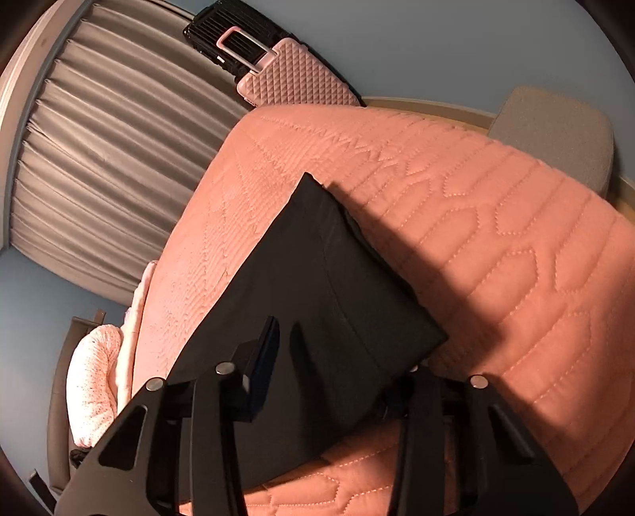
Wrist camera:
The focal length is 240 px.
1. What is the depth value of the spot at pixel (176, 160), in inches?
55.6 in
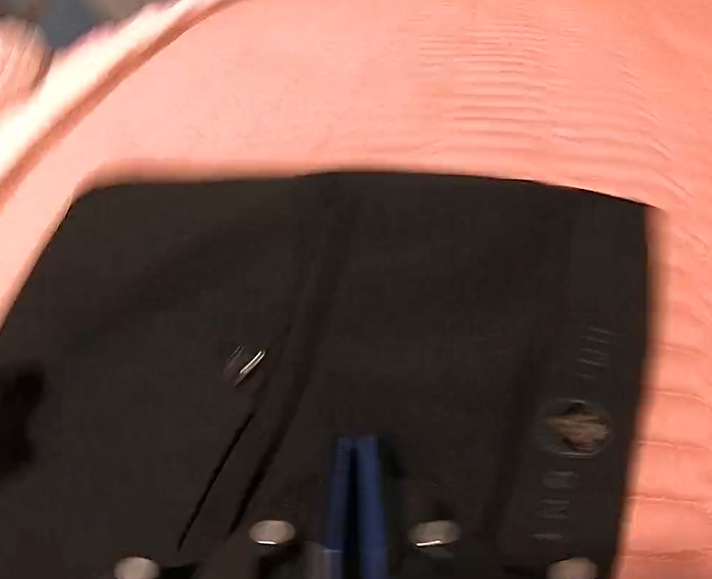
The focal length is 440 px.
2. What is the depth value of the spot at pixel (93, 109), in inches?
25.7 in
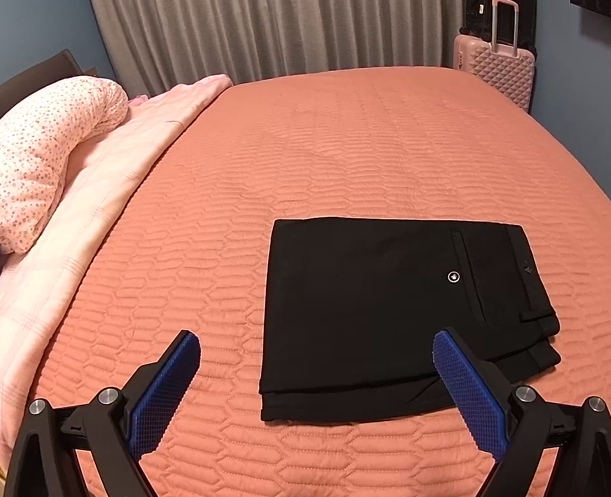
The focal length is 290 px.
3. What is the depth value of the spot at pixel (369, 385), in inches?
11.7 in
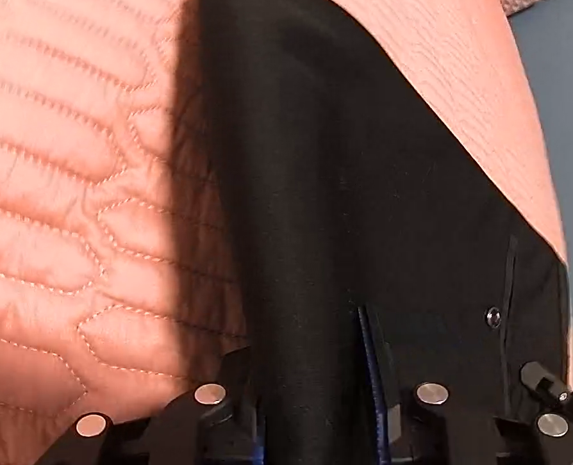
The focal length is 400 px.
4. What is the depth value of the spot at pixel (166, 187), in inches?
5.9 in
